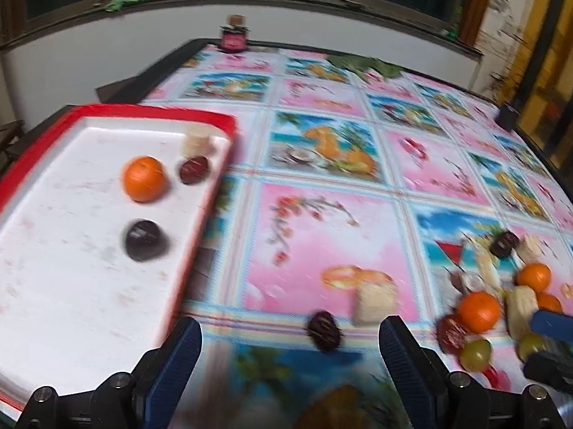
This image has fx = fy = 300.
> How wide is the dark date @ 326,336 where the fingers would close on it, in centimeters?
1.7 cm
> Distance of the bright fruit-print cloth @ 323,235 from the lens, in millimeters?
231 mm
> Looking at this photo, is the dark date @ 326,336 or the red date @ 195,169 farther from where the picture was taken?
the red date
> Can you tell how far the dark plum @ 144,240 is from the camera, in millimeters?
175 mm
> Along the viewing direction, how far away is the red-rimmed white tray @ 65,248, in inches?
7.0 in
